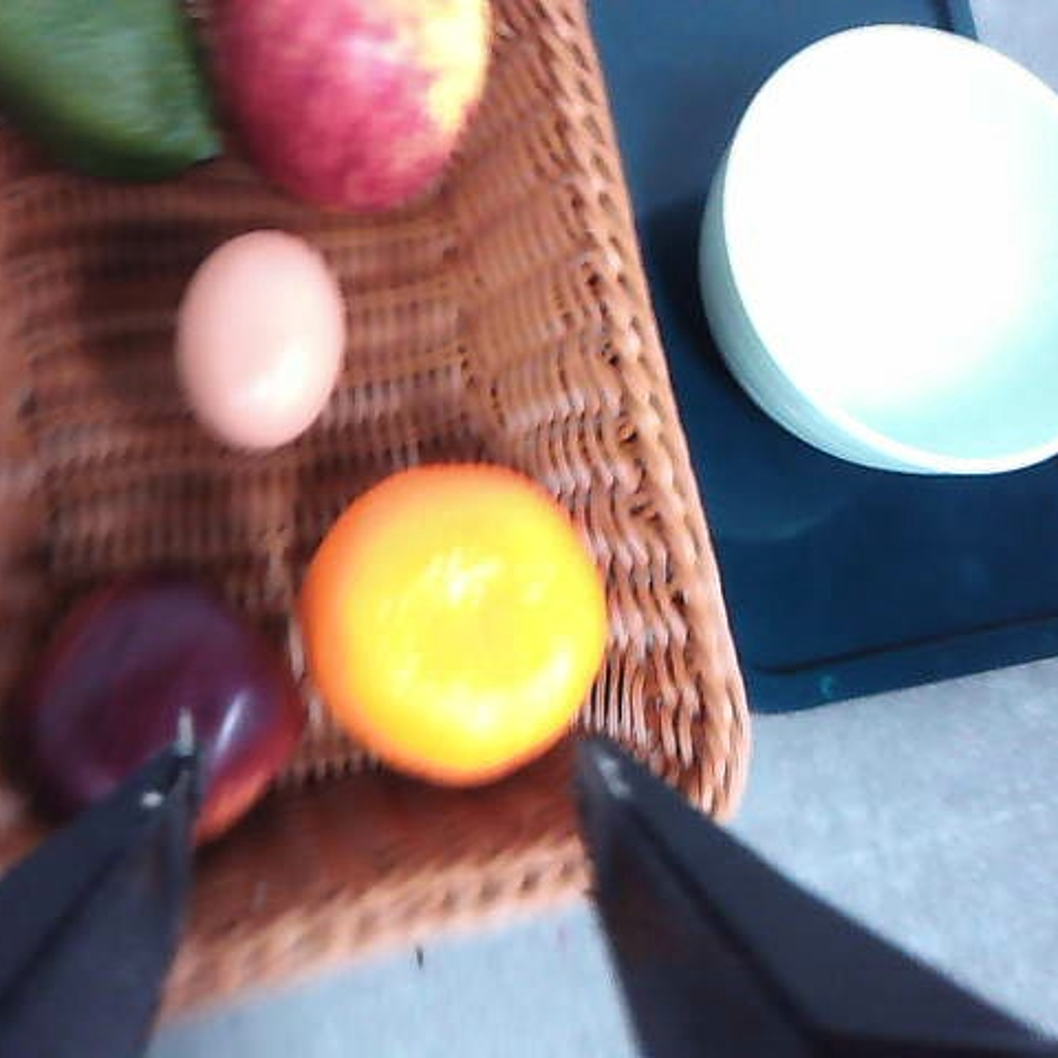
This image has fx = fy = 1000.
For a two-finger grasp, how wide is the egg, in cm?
4.4 cm.
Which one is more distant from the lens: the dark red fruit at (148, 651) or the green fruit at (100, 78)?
The green fruit.
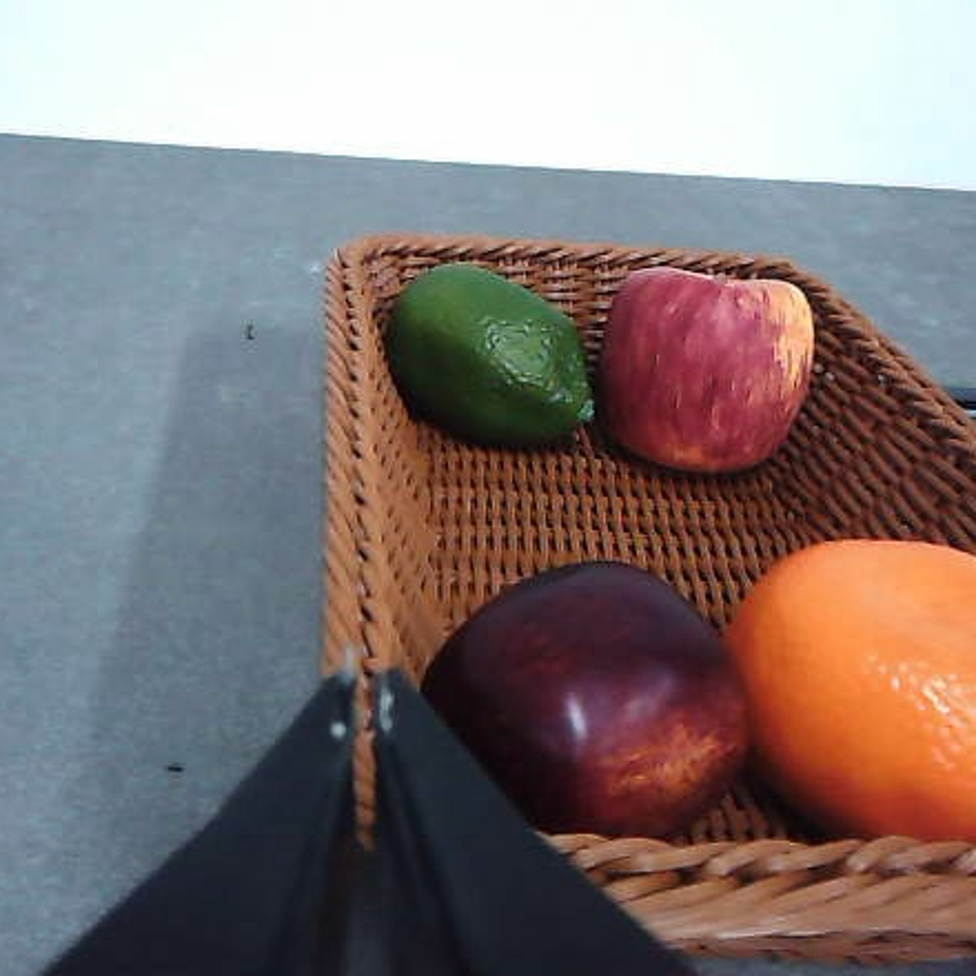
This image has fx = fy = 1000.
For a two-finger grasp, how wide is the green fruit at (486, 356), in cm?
5.7 cm.
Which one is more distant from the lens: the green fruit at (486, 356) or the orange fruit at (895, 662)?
The green fruit.
